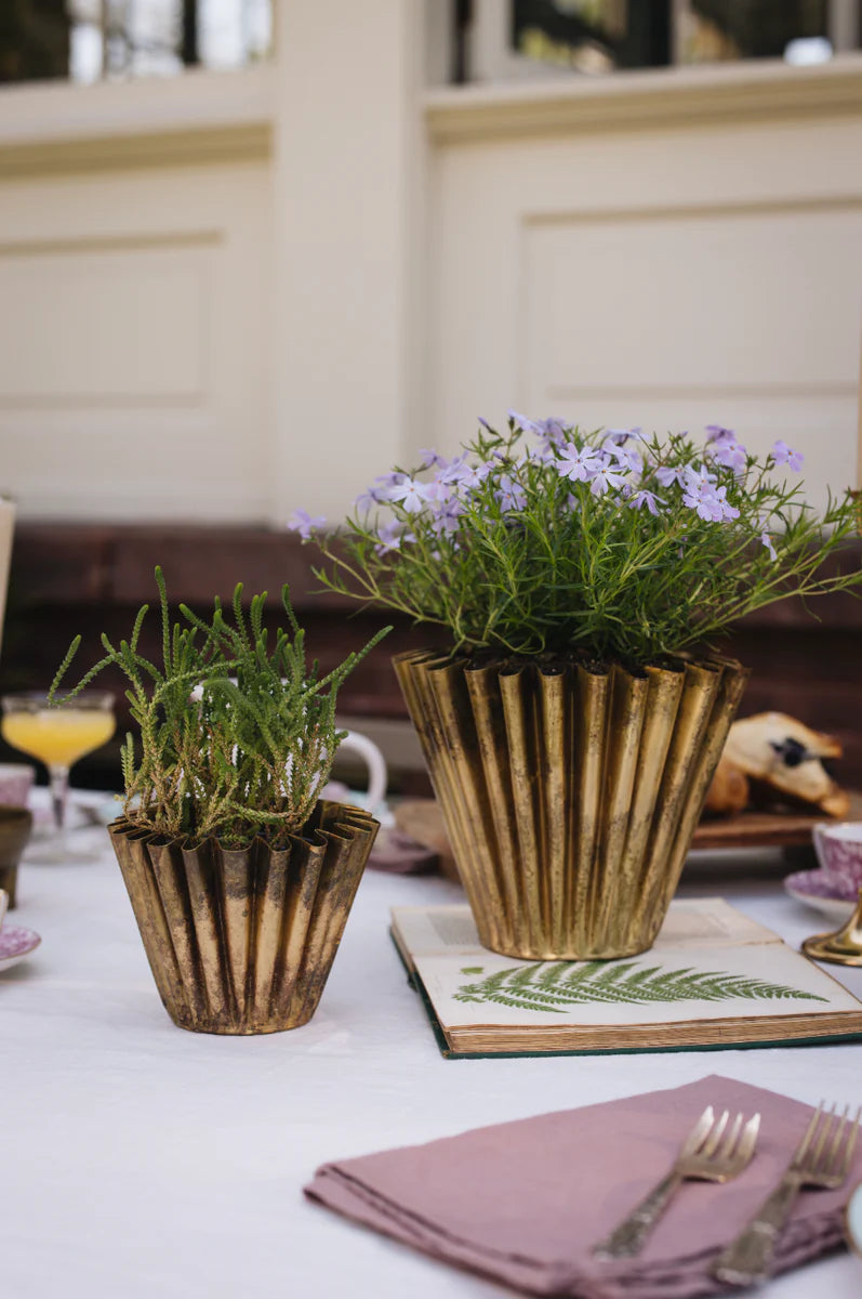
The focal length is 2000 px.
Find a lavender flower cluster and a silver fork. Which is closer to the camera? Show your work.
Lavender flower cluster: at (569, 461), depth ≈ 98.8 cm
Silver fork: at (689, 1163), depth ≈ 79.4 cm
Depths: 79.4 < 98.8
Answer: silver fork
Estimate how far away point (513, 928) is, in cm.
104.2
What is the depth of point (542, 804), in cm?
102.1
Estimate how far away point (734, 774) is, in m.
1.327
